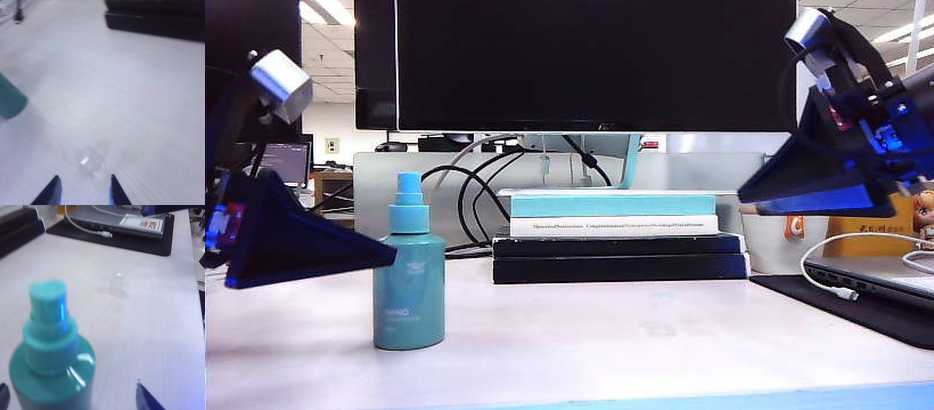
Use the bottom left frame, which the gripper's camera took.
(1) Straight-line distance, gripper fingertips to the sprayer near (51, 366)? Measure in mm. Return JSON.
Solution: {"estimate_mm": 17}
